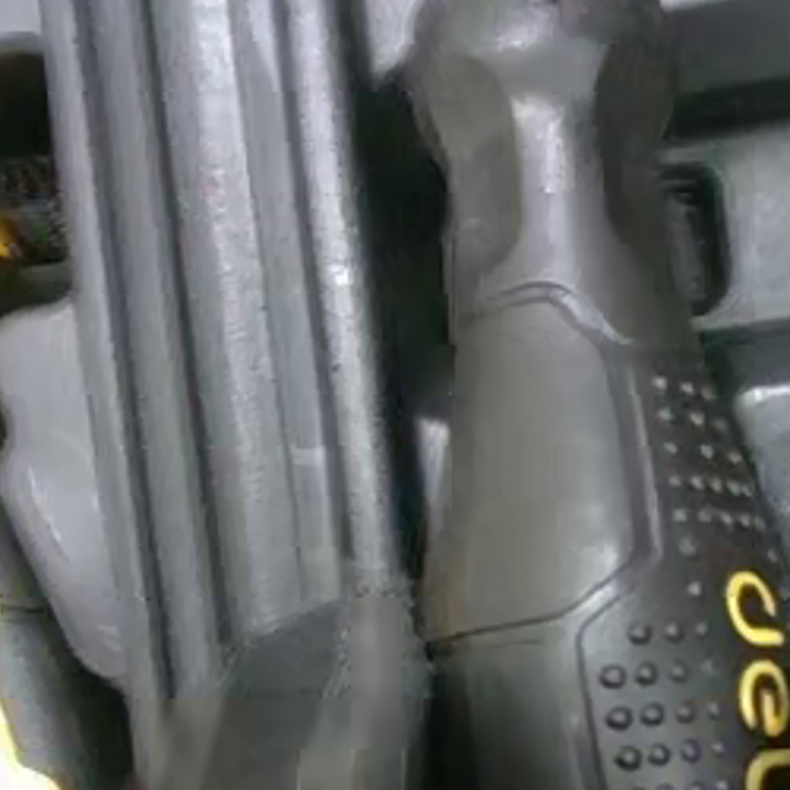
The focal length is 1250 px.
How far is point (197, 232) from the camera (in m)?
0.10
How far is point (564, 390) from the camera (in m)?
0.09
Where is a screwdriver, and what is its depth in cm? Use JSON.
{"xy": [611, 611], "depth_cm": 8.3}
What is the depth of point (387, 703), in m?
0.08
